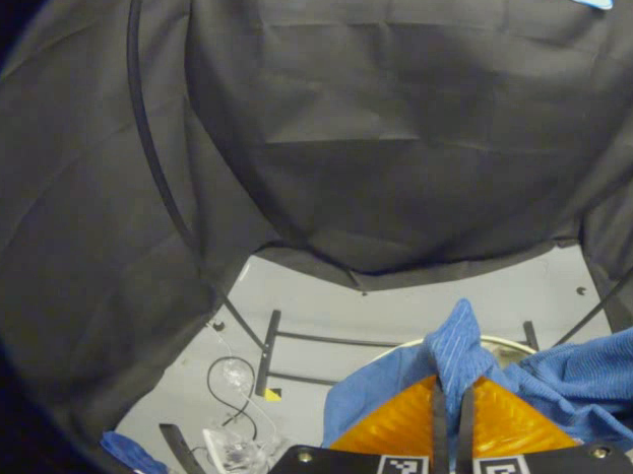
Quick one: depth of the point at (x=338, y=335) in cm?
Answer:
~104.4 cm
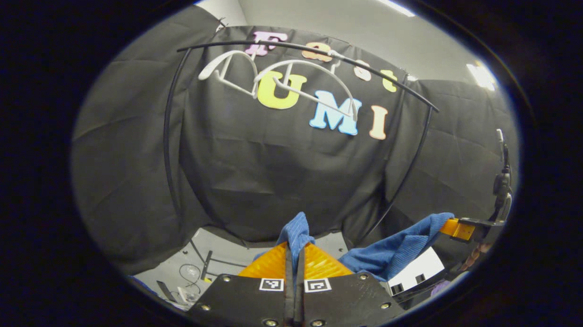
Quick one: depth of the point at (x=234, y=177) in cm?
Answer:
~92.8 cm
